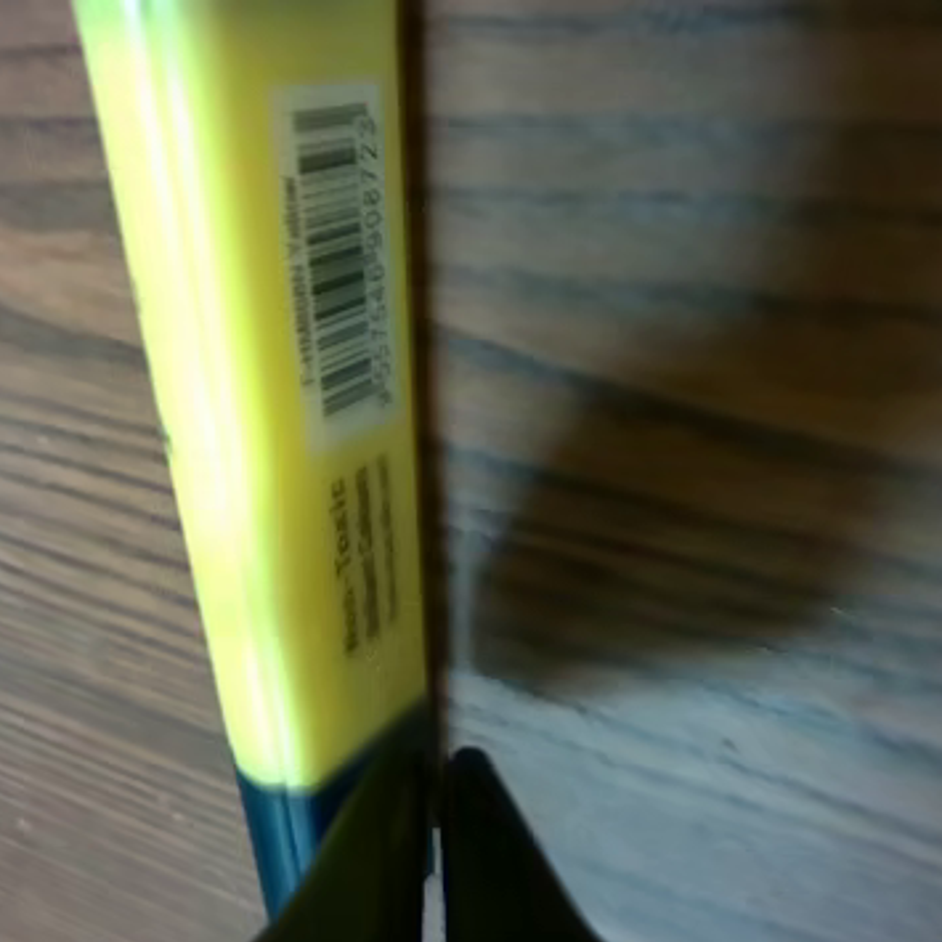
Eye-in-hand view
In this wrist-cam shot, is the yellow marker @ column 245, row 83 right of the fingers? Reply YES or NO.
NO.
